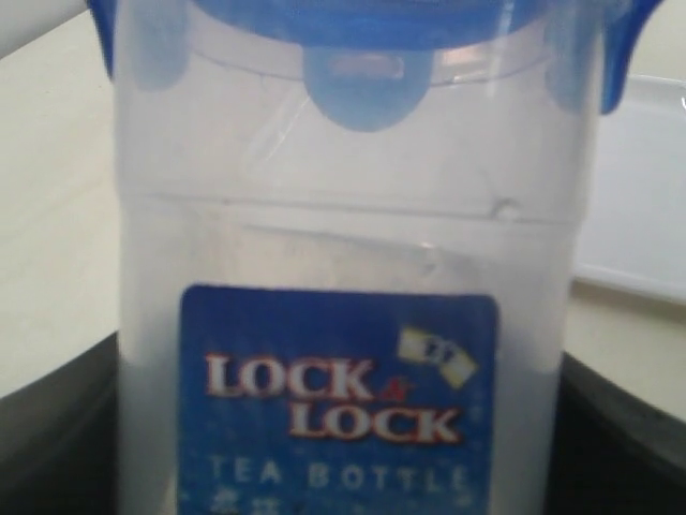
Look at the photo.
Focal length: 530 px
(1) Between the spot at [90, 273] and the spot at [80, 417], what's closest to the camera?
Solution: spot at [80, 417]
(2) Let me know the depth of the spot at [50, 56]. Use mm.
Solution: 395
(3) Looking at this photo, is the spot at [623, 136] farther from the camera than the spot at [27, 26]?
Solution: nope
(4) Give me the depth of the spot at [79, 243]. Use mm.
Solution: 248
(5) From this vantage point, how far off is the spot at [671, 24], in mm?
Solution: 398
